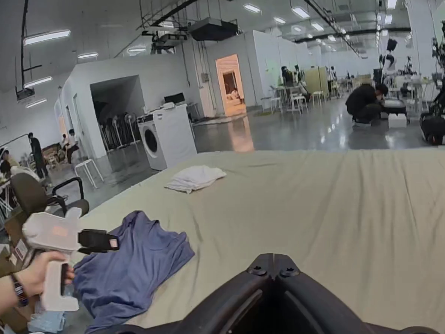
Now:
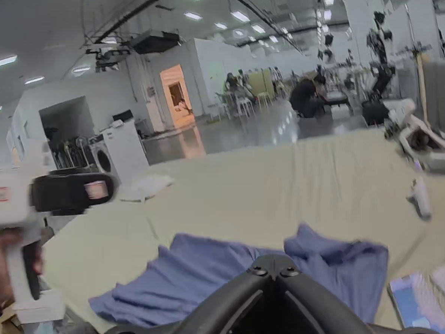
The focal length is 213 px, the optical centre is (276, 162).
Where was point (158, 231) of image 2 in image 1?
[203, 230]
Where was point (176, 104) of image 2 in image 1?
[228, 92]
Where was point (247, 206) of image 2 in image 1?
[312, 221]
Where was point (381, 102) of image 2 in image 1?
[442, 117]
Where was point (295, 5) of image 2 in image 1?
[355, 6]
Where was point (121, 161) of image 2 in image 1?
[169, 143]
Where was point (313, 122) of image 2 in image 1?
[368, 128]
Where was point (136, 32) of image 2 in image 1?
[194, 18]
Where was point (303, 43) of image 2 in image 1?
[361, 45]
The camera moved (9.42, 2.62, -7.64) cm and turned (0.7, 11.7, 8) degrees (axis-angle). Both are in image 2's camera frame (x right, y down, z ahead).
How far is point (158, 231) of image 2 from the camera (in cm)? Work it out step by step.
Same point in image 1: (203, 230)
Lens distortion: too large to triangulate
Depth by eye: about 61.6 cm
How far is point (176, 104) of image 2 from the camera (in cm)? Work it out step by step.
Same point in image 1: (228, 92)
Lens distortion: too large to triangulate
Depth by eye: about 714.0 cm
